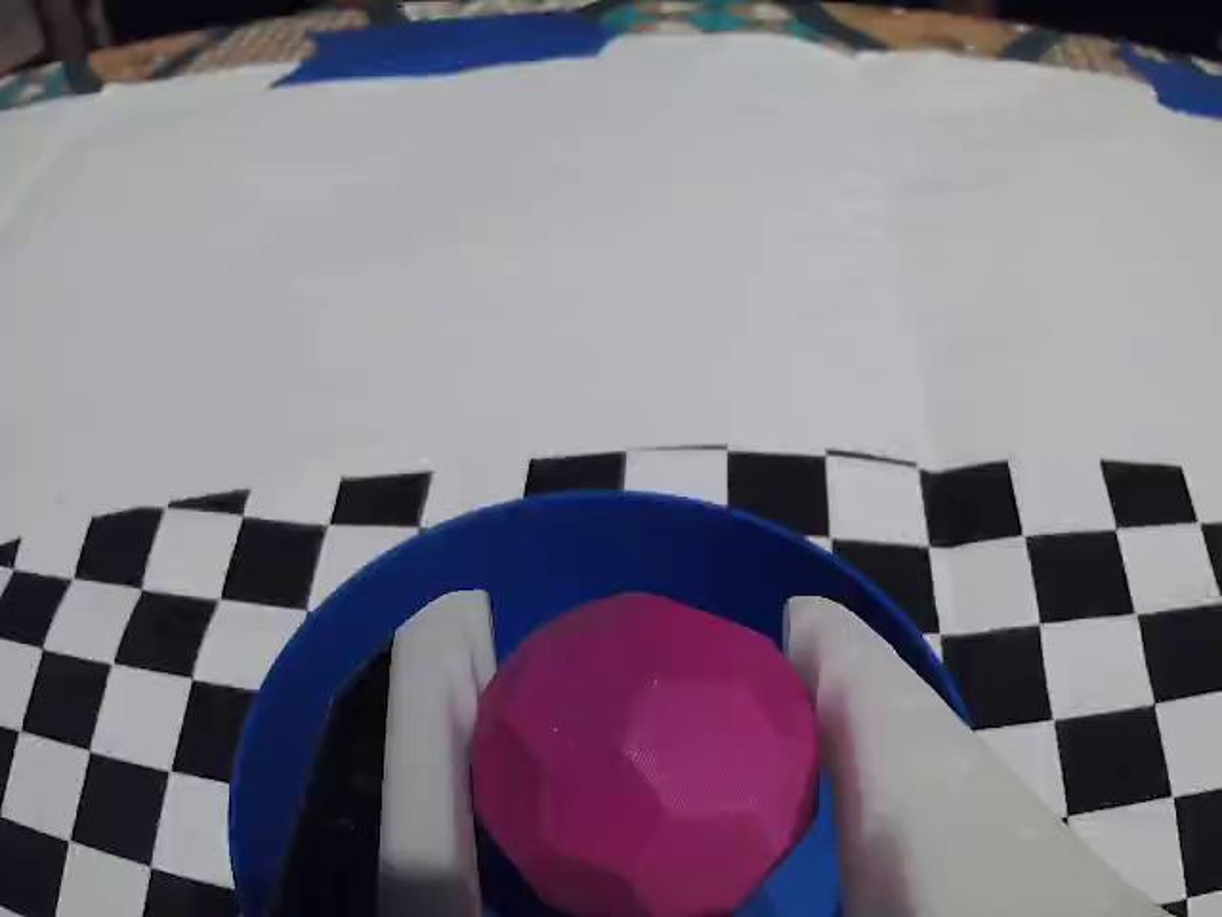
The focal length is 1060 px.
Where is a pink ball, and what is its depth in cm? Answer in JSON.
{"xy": [646, 746], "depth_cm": 8.3}
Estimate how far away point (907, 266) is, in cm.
25.4
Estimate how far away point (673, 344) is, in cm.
23.6
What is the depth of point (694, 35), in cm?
33.8
